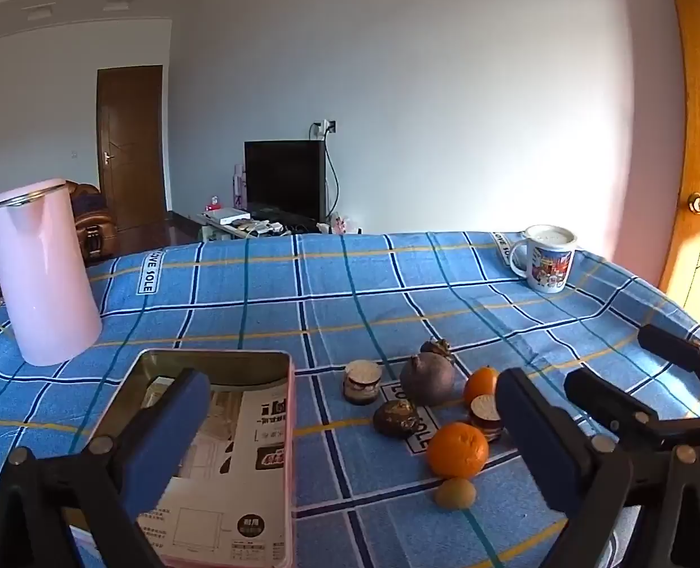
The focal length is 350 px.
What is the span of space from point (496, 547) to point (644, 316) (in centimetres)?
42.4

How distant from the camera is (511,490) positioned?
0.204m

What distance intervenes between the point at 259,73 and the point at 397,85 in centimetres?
122.4

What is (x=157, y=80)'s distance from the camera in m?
3.254

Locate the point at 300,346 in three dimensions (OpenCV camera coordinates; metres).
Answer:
(-0.056, 0.070, 0.380)

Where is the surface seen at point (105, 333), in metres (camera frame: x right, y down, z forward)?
(-0.326, 0.069, 0.374)

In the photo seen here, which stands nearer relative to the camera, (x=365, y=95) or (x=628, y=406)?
(x=628, y=406)

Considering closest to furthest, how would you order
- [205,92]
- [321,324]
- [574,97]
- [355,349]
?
[355,349] → [321,324] → [574,97] → [205,92]

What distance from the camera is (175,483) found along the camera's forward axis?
201mm

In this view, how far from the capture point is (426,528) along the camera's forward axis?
18.3 centimetres

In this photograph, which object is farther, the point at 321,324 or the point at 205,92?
the point at 205,92

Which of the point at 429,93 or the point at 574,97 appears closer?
the point at 574,97

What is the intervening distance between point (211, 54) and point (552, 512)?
3.495 m

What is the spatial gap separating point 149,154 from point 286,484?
451.7 centimetres

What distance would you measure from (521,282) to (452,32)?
119.1cm

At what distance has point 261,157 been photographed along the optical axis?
1983mm

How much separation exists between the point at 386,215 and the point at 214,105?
2095 millimetres

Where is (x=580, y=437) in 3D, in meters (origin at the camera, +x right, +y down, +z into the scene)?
(0.057, 0.039, 0.065)

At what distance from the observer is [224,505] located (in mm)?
192

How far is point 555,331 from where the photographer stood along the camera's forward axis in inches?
15.91

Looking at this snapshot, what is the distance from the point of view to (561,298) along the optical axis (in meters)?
0.504

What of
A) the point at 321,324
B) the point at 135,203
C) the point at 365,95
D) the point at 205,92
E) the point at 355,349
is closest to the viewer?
the point at 355,349

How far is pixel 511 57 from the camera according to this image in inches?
39.40
